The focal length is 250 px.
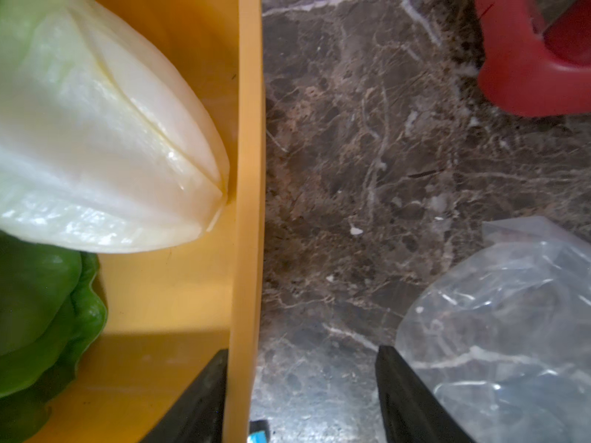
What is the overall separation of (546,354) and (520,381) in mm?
21

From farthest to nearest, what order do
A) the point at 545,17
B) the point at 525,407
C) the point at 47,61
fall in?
1. the point at 525,407
2. the point at 545,17
3. the point at 47,61

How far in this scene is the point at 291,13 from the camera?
0.164 meters

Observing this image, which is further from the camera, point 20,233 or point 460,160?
point 460,160

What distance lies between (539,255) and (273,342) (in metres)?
0.164

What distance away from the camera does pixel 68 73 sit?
81mm

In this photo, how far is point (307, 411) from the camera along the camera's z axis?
0.486ft

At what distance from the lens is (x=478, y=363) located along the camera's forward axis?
0.138 meters

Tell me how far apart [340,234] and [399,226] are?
3.6 centimetres

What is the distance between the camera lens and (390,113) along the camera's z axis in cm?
15.3

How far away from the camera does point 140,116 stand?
3.57 inches

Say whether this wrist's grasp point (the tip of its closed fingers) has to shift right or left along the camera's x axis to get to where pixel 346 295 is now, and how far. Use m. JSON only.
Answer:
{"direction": "right", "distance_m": 0.026}

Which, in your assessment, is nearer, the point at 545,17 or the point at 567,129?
the point at 545,17

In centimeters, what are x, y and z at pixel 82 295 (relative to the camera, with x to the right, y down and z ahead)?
(-12.7, 4.1, 15.5)

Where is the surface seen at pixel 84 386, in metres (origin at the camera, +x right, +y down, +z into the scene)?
(-0.128, 0.094, 0.157)

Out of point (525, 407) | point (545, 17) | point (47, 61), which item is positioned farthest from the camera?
point (525, 407)

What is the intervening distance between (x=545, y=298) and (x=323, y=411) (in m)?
0.143

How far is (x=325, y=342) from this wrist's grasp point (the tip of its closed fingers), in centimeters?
5.8

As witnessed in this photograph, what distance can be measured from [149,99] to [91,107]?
0.057 feet

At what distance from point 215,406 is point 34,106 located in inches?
3.84

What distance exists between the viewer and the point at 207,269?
0.506 ft

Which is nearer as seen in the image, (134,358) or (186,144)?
(186,144)

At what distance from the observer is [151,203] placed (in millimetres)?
97

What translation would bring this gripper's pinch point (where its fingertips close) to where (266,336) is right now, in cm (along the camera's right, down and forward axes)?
(-2.3, 1.5, 5.8)

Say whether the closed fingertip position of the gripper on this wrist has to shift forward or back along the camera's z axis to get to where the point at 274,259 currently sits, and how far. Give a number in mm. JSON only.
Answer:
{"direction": "forward", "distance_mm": 60}

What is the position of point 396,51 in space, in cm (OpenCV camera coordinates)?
(6.5, -10.1, 15.5)

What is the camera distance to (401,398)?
2.56 inches
